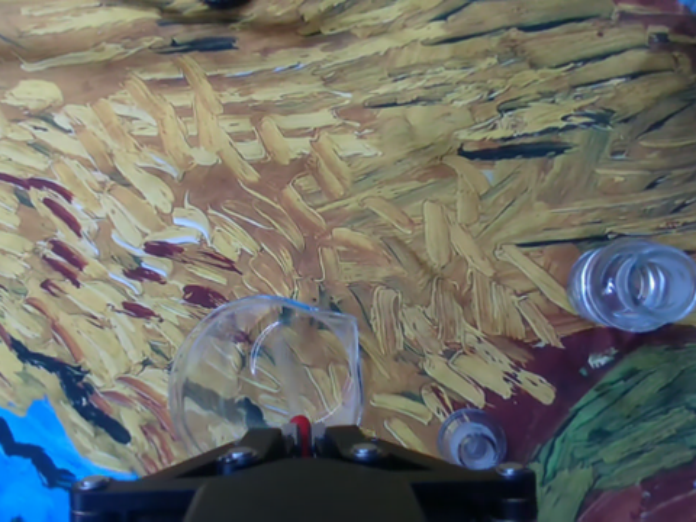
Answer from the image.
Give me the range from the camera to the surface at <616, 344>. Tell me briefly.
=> Close to 38.3 cm.
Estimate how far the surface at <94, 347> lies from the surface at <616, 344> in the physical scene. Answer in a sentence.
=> They're about 31.0 cm apart.
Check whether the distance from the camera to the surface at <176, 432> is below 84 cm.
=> yes
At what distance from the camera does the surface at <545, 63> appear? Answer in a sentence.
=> I'd estimate 39.4 cm.
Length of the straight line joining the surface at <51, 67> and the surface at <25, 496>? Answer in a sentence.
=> The distance is about 26.8 cm.
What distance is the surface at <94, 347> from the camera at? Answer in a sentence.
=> The depth is 39.9 cm.
